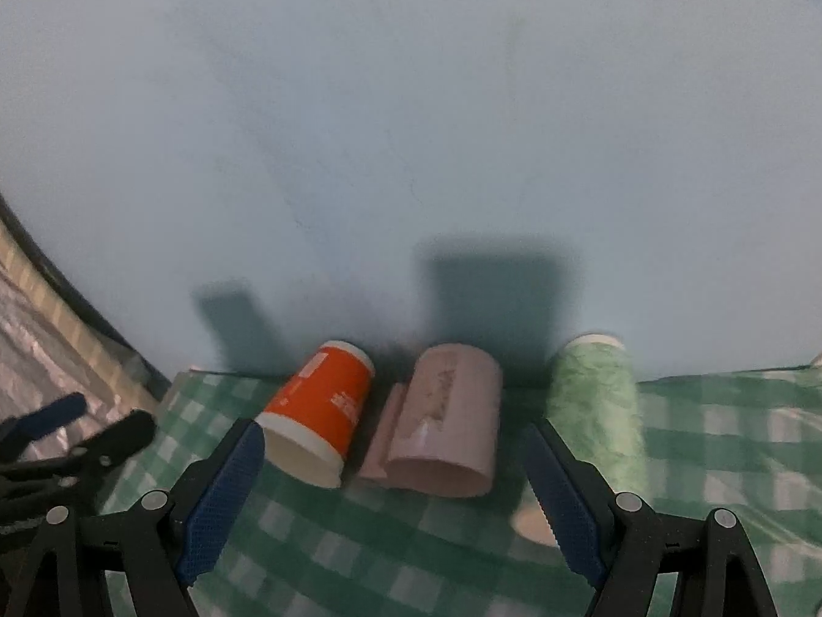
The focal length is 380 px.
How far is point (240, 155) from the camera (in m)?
0.216
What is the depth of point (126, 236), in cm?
31.8
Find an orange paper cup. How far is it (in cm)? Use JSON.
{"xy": [308, 424], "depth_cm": 26.2}
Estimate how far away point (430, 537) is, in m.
0.241
